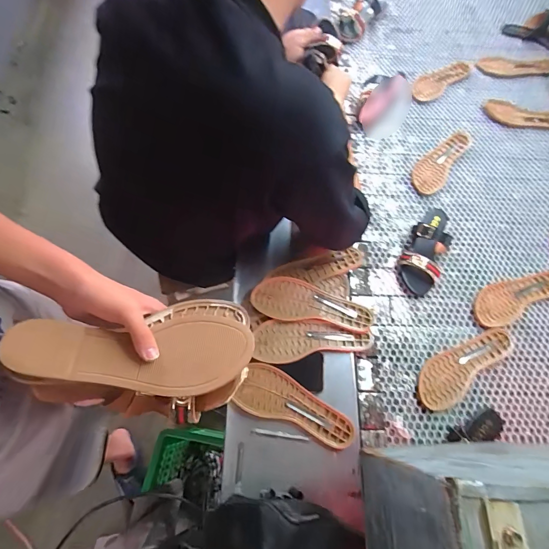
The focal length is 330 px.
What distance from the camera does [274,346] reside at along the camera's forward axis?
0.627 m

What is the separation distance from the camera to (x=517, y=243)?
78.4 cm

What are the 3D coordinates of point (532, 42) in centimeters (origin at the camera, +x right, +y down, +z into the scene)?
(81.4, -73.0, 104.2)

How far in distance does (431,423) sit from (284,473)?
289 millimetres

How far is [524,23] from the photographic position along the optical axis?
42.13 inches

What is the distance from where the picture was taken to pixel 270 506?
1.542ft

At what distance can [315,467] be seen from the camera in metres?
0.565

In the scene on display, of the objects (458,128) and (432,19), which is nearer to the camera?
(458,128)

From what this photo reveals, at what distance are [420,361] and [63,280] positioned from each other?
2.073 feet

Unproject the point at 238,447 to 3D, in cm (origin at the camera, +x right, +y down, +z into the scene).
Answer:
(-6.3, 30.3, 58.0)

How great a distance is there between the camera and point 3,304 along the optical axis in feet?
1.294

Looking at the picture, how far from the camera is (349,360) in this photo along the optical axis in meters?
0.669

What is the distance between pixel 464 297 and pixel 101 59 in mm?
809

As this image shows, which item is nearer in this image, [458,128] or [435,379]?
[435,379]

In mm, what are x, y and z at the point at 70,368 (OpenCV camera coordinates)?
(-223, 102, 361)

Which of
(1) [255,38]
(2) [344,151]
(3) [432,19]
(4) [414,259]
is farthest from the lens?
(3) [432,19]

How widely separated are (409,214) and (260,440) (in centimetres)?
60.5

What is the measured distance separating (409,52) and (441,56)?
0.134 m

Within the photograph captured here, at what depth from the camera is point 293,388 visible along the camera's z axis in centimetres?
59.7

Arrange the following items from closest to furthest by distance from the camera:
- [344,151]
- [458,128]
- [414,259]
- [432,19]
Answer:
[344,151]
[414,259]
[458,128]
[432,19]

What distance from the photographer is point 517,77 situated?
100.3cm

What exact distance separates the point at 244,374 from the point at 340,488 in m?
0.320

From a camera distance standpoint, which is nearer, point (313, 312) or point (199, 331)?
point (199, 331)
